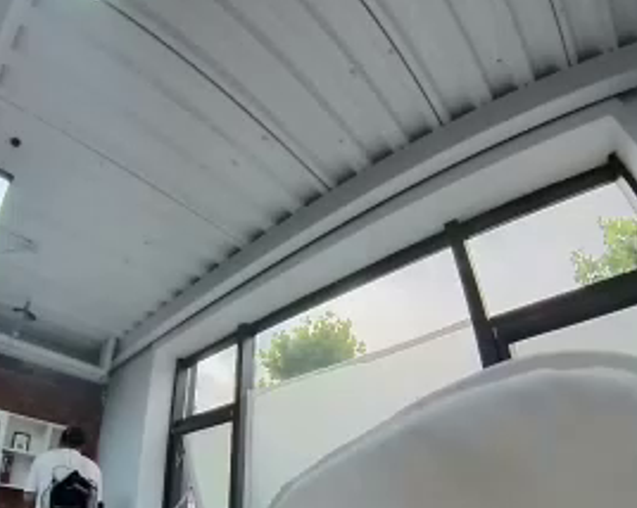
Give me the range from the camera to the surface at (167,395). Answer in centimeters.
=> 285.0 centimeters
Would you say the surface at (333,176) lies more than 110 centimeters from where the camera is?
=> yes
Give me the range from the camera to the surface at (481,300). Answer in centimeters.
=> 163.4 centimeters
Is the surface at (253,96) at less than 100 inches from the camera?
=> yes
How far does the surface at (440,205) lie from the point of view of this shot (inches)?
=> 75.5 inches
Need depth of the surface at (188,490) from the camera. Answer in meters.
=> 2.348 meters
